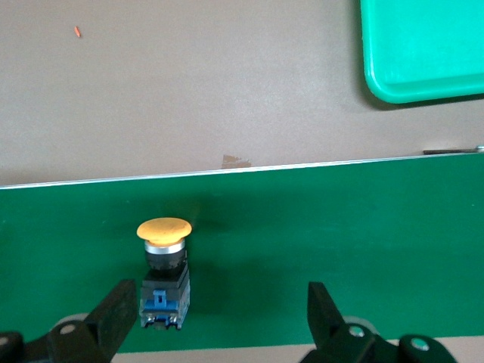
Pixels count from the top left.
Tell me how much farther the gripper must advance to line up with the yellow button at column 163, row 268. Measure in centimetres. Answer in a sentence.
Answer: The approach depth from the fingertips to the yellow button at column 163, row 268 is about 4.1cm.
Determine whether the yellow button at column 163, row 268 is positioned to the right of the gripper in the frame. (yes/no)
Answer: No
